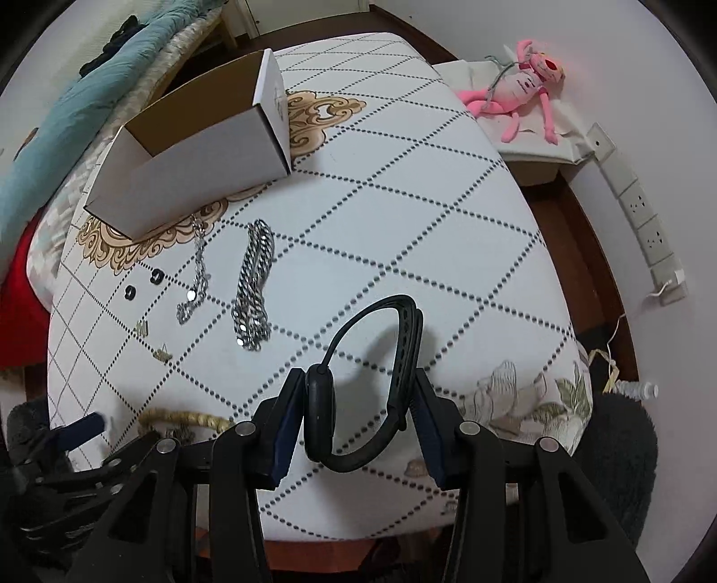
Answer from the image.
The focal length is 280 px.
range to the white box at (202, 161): 15.1 centimeters
